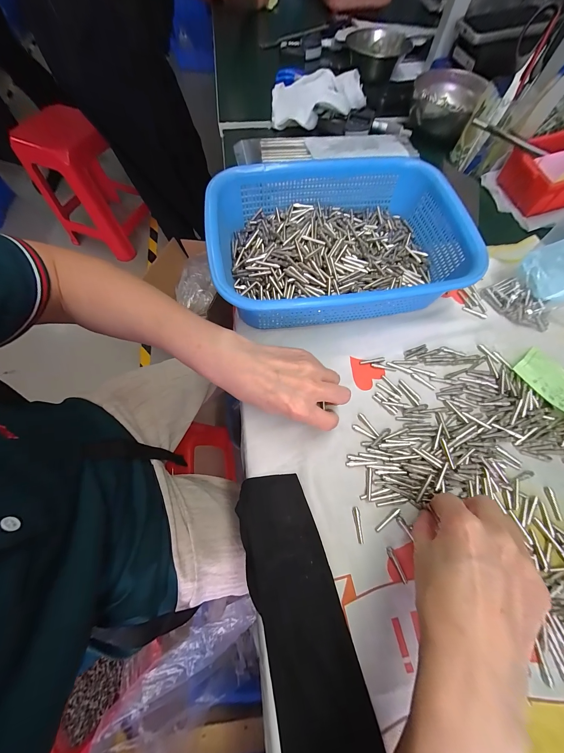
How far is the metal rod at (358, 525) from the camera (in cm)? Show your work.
Edge pixels: (355, 506), (361, 544)
True size: about 3.6 cm
Size in pixels = sqrt((361 - 355)^2 + (544 - 506)^2) = 38 px
Focal length: about 260 px
Depth = focal length * true size / size in pixels = 260 * 3.6 / 38 = 24.6 cm
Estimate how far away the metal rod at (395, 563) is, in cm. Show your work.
Edge pixels: (387, 547), (404, 584)
True size: about 3.5 cm
Size in pixels = sqrt((404 - 387)^2 + (584 - 547)^2) = 41 px
Depth = focal length * true size / size in pixels = 260 * 3.5 / 41 = 22.2 cm
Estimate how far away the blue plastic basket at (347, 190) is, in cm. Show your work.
Edge pixels: (207, 252), (479, 231)
True size: about 32.9 cm
Size in pixels = sqrt((479 - 207)^2 + (252 - 231)^2) = 273 px
Depth = focal length * true size / size in pixels = 260 * 32.9 / 273 = 31.3 cm
